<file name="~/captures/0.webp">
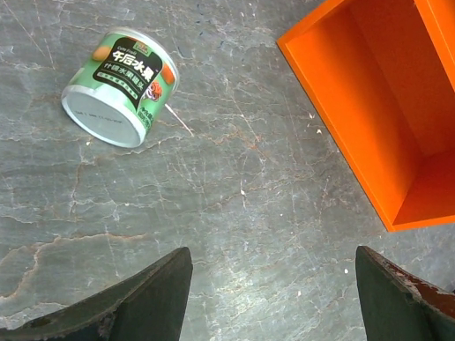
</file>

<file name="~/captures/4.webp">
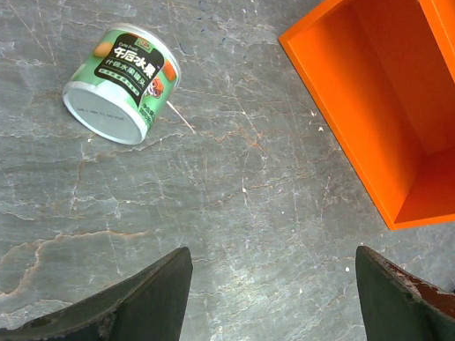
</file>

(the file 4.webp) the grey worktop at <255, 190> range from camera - 394mm.
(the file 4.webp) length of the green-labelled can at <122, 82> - 92mm.
